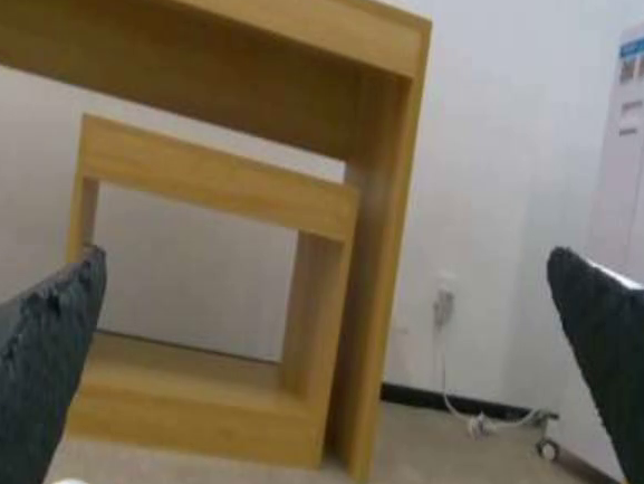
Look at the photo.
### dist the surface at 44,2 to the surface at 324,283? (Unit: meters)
about 0.83 meters

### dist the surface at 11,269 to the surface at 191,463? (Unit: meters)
about 0.89 meters

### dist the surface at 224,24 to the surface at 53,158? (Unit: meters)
about 0.72 meters

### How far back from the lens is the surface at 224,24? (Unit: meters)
about 1.29 meters

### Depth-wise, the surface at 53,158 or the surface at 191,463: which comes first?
the surface at 191,463

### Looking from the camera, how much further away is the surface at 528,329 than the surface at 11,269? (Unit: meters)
about 0.55 meters

